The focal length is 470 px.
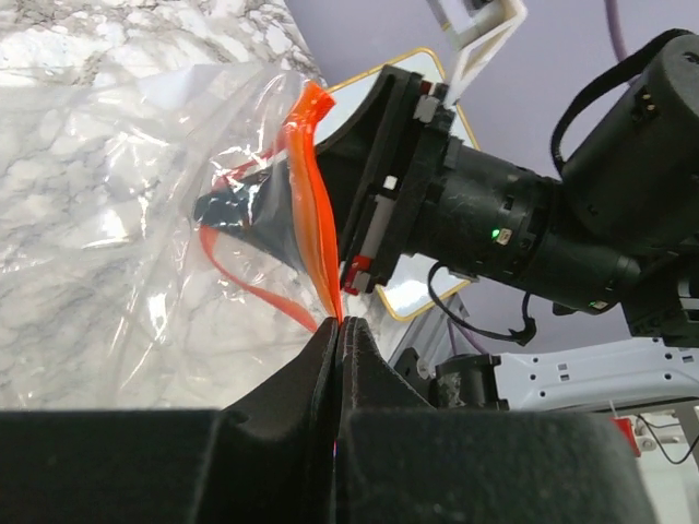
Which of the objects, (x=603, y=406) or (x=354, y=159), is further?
(x=603, y=406)

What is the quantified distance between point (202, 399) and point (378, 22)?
1.905 feet

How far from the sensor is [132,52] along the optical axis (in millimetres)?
438

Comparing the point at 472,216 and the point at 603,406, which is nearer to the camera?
the point at 472,216

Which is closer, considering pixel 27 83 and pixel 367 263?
pixel 367 263

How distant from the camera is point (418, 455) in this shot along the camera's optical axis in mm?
32

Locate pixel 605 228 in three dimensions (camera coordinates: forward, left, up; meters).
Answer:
(0.184, -0.102, 0.013)

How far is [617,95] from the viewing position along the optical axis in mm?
595

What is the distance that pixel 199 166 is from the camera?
1.503 feet

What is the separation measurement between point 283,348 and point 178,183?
18.3 centimetres

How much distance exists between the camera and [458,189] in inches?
7.97

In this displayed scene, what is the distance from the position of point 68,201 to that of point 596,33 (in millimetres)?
622

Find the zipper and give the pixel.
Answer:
[318,218]

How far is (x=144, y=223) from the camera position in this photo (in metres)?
0.390

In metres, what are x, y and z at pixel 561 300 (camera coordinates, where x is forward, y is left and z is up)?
(0.219, -0.100, -0.018)

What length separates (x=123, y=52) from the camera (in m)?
0.429

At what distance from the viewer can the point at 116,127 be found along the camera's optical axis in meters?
0.398

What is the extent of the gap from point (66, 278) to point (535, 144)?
604 millimetres
